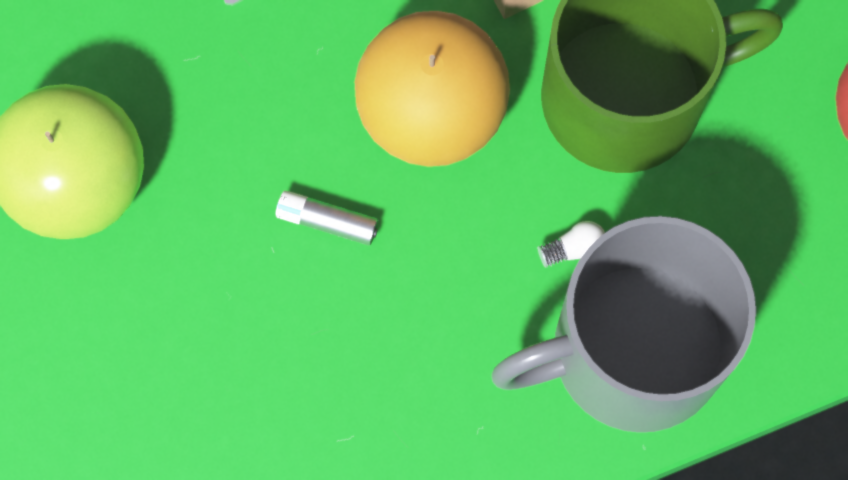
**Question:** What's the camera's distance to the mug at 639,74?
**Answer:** Around 0.980 m

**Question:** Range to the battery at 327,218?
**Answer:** Around 0.950 m

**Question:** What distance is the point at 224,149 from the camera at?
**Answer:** Around 0.974 m

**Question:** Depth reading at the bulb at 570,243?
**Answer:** Around 0.944 m

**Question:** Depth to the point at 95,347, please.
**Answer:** Around 0.949 m

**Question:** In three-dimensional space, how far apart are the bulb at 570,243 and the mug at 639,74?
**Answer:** Around 0.101 m

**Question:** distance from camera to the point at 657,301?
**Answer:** Around 0.949 m

